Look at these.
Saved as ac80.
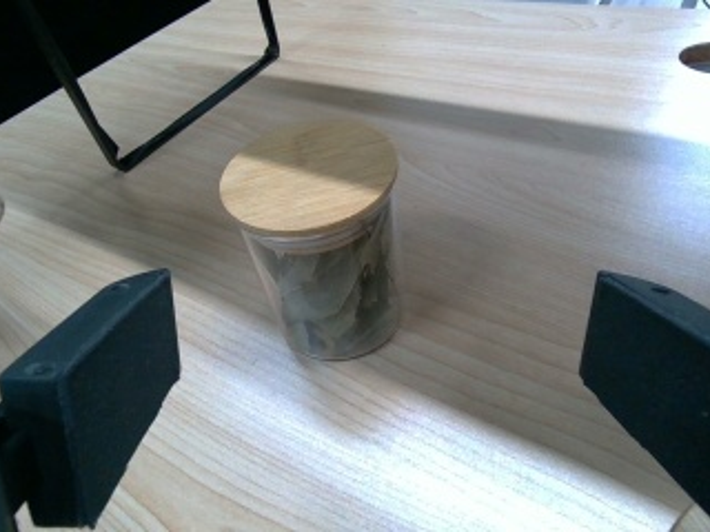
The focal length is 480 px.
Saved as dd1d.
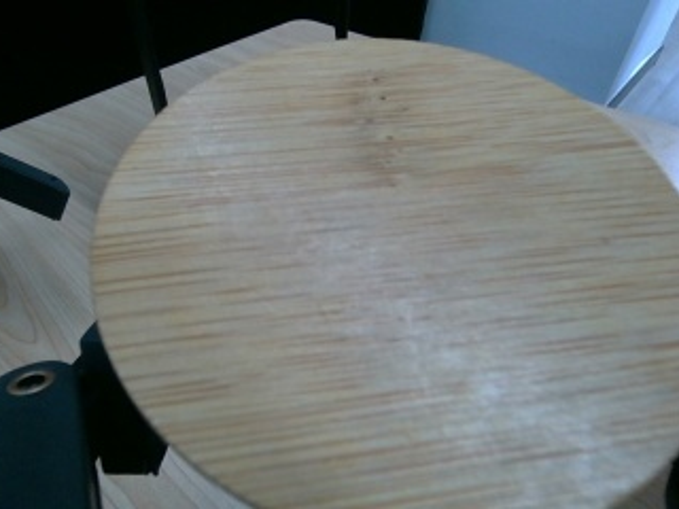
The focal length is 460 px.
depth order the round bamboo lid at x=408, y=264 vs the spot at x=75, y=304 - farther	the spot at x=75, y=304
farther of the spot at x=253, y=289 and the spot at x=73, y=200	the spot at x=73, y=200
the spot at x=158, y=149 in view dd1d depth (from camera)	7.5 centimetres
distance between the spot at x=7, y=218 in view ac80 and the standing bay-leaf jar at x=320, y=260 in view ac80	29.1 centimetres
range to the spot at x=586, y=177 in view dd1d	7.8 centimetres
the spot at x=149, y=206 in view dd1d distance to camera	6.9 centimetres
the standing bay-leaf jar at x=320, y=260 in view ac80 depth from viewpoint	17.4 centimetres
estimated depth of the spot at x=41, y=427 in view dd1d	6.2 centimetres
